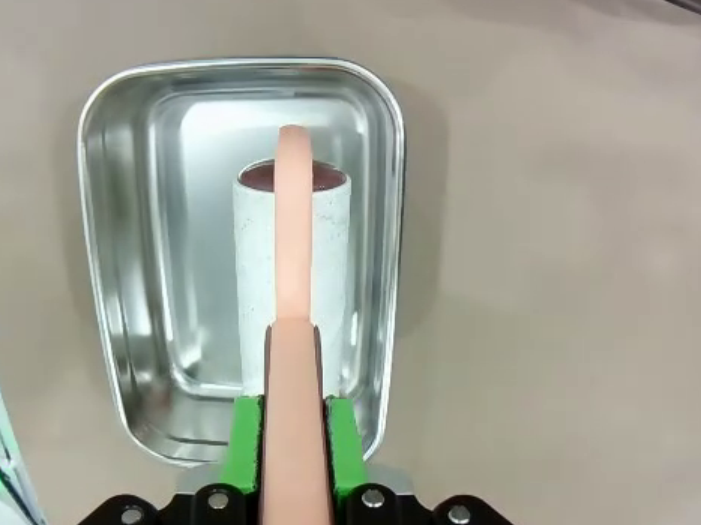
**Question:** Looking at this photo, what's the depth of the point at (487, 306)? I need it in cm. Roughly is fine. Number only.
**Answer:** 28

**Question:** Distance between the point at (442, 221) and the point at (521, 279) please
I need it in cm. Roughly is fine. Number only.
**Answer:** 5

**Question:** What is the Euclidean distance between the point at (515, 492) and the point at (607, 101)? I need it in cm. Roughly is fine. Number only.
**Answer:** 24

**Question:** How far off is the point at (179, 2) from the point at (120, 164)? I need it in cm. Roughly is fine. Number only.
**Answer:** 8

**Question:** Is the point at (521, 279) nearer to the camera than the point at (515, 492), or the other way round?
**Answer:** point at (521, 279)

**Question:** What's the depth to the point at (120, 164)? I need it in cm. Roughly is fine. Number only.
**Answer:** 23

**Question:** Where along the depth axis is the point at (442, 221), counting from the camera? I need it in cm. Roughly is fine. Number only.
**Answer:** 26

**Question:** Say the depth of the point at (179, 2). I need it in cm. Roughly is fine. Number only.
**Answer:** 23

